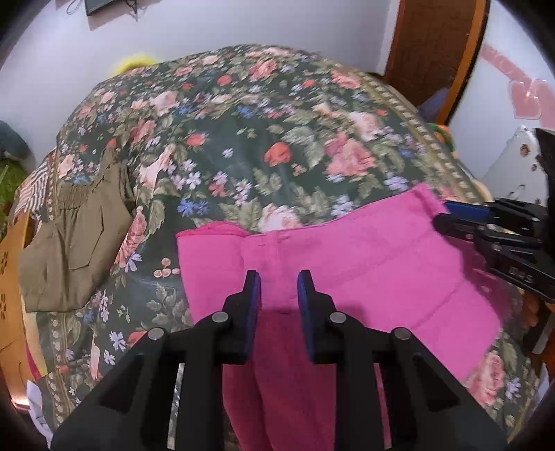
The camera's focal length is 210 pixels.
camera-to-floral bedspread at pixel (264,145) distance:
20 cm
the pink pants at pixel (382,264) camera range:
13 cm
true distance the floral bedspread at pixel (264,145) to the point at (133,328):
19 cm
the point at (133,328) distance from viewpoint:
10 cm
